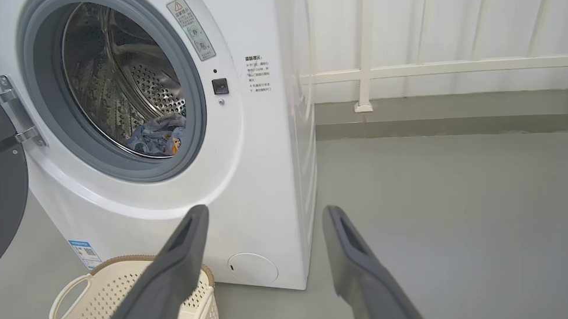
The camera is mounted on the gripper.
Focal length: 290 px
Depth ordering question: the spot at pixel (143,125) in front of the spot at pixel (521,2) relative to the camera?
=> Yes.
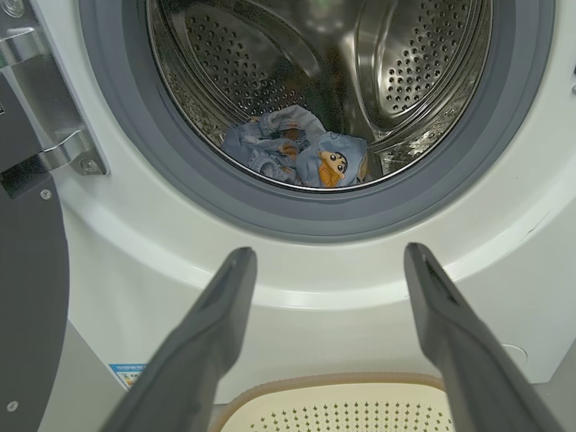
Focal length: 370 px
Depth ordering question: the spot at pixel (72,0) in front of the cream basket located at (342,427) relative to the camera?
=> Yes.
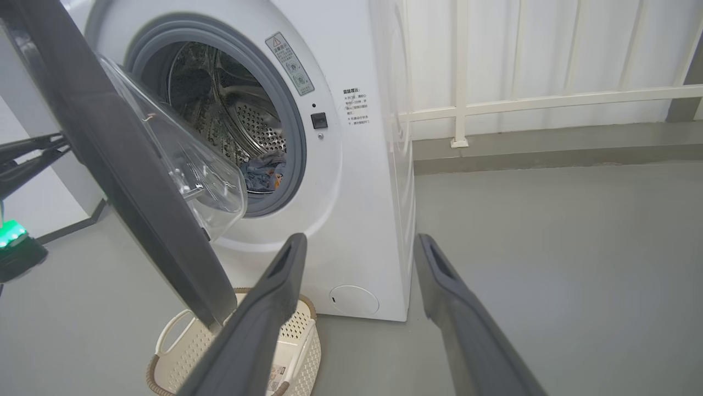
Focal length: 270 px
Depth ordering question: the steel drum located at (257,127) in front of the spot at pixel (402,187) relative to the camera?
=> No.
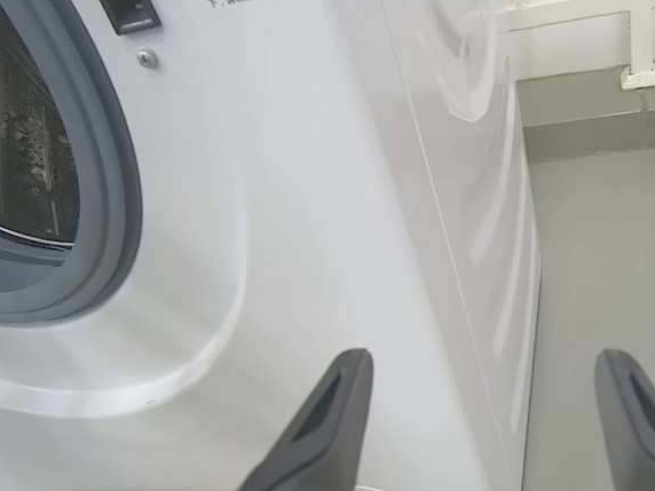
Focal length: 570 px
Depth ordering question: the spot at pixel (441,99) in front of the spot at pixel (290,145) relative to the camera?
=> No.
